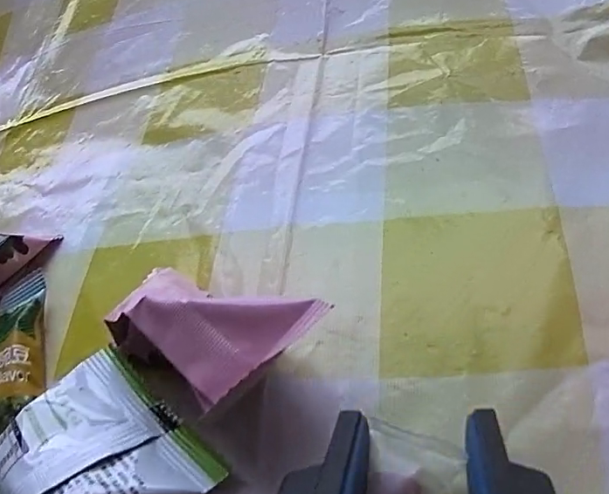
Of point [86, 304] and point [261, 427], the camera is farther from point [86, 304].
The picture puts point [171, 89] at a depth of 0.250 m.
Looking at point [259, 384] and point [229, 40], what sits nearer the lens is point [259, 384].
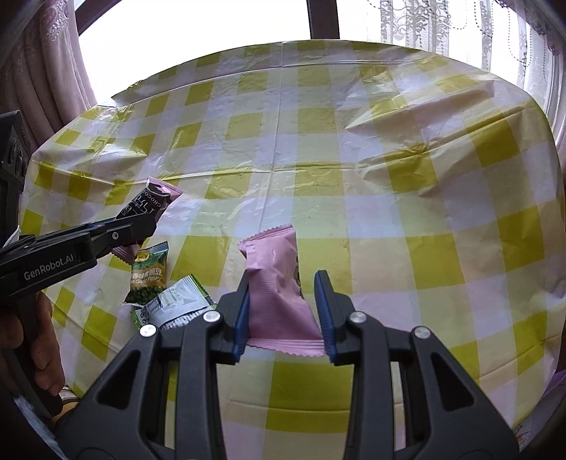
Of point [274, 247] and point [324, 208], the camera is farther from point [324, 208].
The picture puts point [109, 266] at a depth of 0.202 m.
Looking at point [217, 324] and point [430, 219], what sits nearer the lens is point [217, 324].
